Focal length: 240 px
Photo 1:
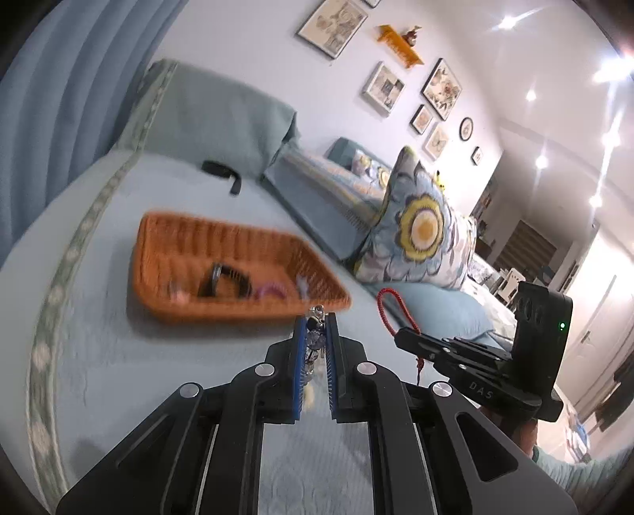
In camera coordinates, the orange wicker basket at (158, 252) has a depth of 307 mm.
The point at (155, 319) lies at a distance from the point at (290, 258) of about 274 mm.
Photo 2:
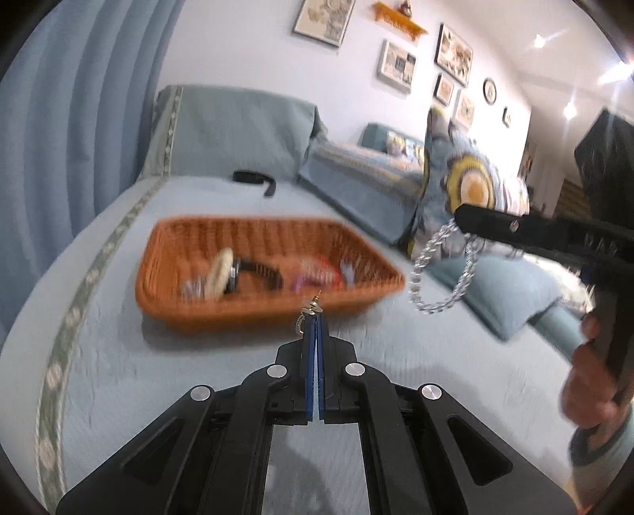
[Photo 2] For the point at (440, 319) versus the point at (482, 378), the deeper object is the point at (440, 319).
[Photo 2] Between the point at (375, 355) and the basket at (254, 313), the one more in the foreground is the basket at (254, 313).
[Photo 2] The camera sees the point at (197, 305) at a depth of 172 mm.
